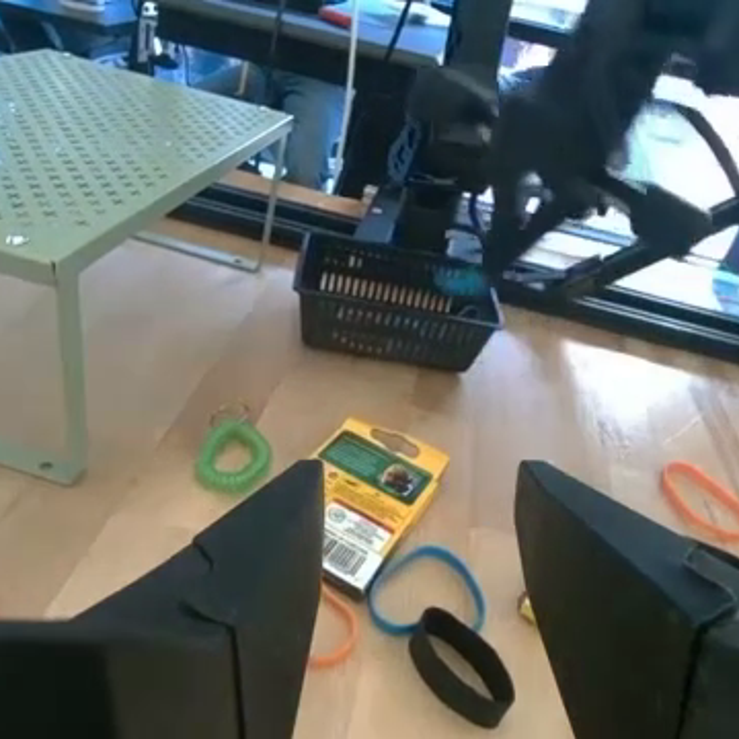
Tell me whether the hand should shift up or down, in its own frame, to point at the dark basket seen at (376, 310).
down

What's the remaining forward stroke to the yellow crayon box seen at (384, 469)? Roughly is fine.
25 cm

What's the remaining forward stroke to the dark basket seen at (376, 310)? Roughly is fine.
36 cm

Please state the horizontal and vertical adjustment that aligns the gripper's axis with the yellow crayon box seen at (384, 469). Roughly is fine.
right by 1 cm / down by 13 cm

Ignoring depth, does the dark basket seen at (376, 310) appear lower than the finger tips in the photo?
no

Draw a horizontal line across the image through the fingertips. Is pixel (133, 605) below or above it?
below

